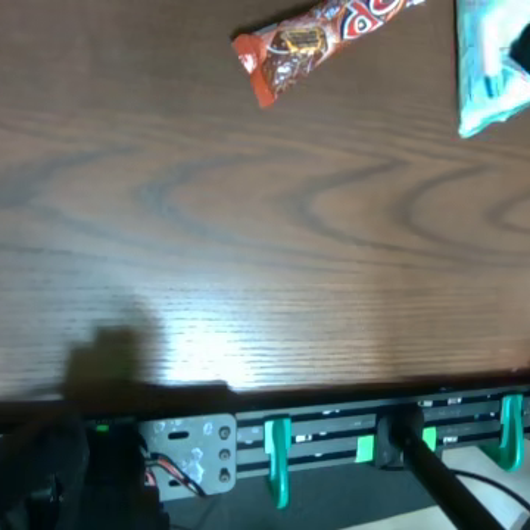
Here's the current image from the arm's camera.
Robot, how far forward along the gripper's pointing direction is the red-brown snack packet at (284, 50) from your fingertips (centimeters)? Format: JSON -> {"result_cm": 31.1}
To center the gripper on the red-brown snack packet at (284, 50), go left or right? Format: JSON -> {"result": "left"}
Teleop check: in the wrist view, should I jog up or down to line up with the red-brown snack packet at (284, 50), and how far (centimeters)? Format: JSON Count up as positive. -> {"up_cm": 6.0}
